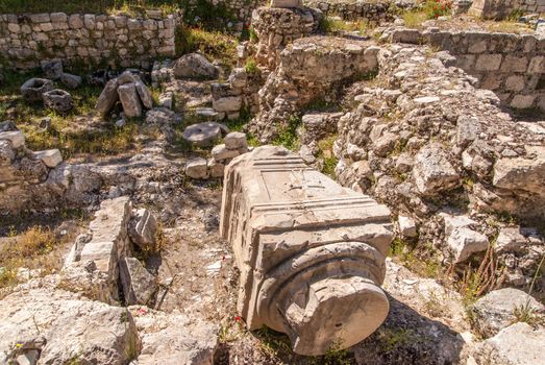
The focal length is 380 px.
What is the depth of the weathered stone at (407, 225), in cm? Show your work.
Endpoints: (407, 216), (407, 237)
True size ≈ 22.7 cm
Size in pixels = 237 − 216 = 21 px
Depth = focal length × true size / size in pixels = 380 × 22.7 / 21 = 410.8 cm
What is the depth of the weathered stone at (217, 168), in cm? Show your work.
Endpoints: (213, 158), (213, 178)
True size ≈ 32.7 cm
Size in pixels = 178 − 158 = 20 px
Depth = focal length × true size / size in pixels = 380 × 32.7 / 20 = 621.3 cm
